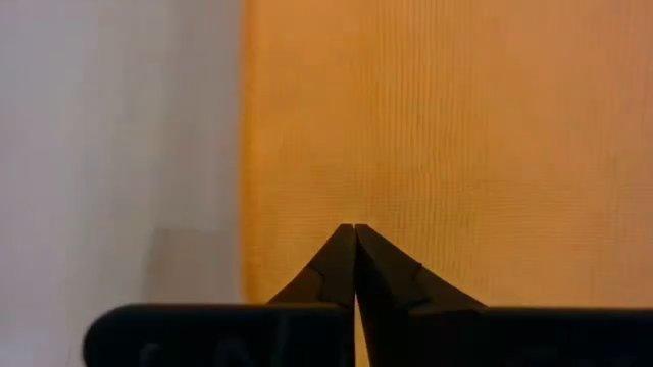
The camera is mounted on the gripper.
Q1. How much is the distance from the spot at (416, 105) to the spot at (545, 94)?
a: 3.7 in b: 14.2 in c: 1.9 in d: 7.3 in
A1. c

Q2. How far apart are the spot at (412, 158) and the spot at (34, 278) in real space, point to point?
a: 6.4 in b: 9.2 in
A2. a

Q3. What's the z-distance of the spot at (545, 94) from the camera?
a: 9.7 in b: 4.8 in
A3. b

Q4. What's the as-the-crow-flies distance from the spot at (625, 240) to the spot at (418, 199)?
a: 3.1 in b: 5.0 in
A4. a

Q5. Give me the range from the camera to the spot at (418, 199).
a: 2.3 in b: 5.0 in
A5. b

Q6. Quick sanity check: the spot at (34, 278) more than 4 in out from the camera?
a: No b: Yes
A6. b

